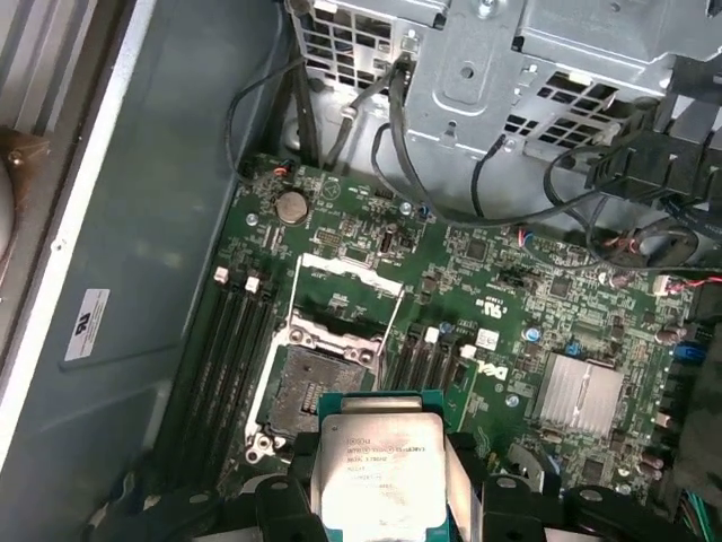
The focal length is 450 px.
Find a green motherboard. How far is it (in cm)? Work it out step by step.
Position in the image: (547, 358)
Edge pixels: (197, 311), (653, 434)
Span in pixels = sqrt((653 - 197)^2 + (434 - 311)^2) = 472 px
Real span ≈ 30.3 cm
Distance = focal length * real span / span in pixels = 450 * 30.3 / 472 = 28.9 cm
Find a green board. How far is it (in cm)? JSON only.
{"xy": [457, 276], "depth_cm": 29.0}
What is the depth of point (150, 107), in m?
0.180
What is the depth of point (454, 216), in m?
0.288
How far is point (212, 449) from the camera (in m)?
0.287
